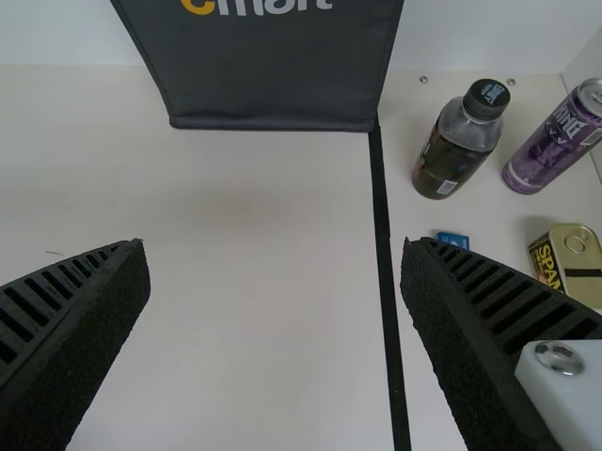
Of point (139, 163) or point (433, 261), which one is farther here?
point (139, 163)

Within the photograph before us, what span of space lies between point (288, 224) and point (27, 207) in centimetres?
34.6

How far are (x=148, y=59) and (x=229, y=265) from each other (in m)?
0.264

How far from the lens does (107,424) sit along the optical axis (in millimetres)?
380

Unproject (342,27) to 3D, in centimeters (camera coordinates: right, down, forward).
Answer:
(4.4, -21.3, 39.6)

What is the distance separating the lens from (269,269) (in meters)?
0.453

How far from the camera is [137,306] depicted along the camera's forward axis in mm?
104

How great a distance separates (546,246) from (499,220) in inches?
2.67

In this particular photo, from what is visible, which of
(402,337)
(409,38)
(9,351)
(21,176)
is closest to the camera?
(9,351)

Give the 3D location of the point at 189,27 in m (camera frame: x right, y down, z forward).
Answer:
(-0.121, -0.212, 0.394)

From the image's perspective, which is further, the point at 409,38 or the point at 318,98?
the point at 409,38

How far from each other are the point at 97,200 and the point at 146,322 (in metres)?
0.185

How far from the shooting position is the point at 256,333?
421 mm

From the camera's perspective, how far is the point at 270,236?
0.472m

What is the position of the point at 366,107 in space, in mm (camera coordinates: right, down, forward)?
(89, -161, 506)

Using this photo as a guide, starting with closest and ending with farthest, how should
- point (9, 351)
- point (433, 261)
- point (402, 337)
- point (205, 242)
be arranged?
point (9, 351), point (433, 261), point (402, 337), point (205, 242)

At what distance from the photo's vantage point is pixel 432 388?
0.399 m

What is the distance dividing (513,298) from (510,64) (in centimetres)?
64.8

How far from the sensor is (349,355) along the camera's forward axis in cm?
41.2

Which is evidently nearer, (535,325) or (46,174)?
(535,325)

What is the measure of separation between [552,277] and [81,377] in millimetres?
486

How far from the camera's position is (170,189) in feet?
1.634

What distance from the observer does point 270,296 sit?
439 millimetres
